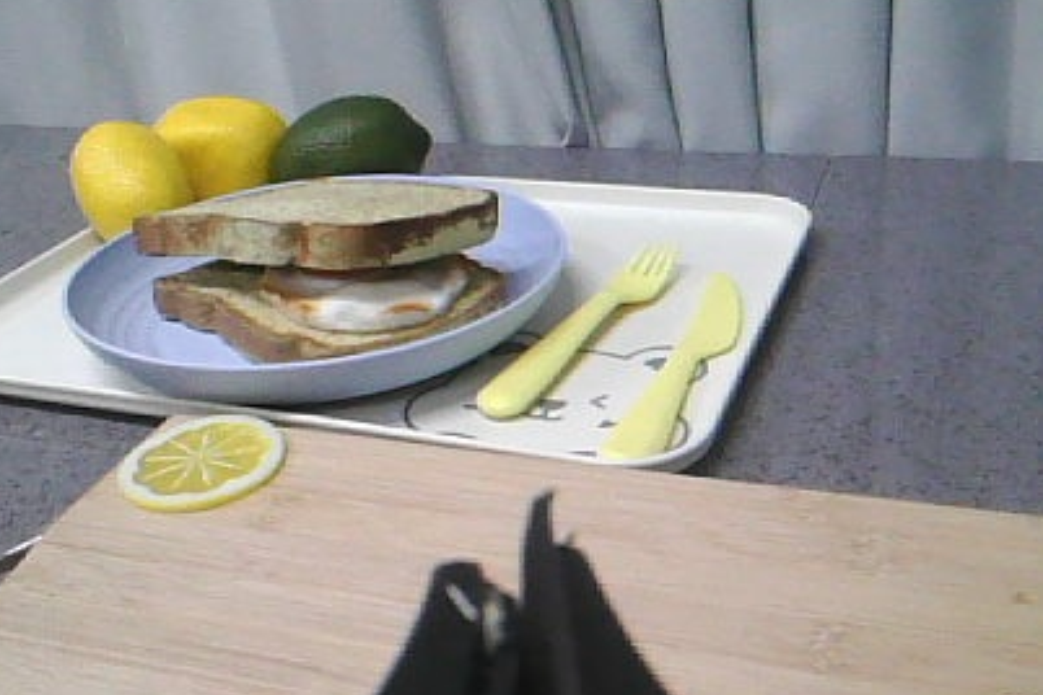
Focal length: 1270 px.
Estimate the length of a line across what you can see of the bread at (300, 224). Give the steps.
Actual size ≈ 16.2 cm
Edges: (136, 224), (496, 224)
Apparent size = 496 - 136 = 360 px
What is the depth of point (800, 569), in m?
0.377
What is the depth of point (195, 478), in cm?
44.5
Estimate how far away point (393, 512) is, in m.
0.421
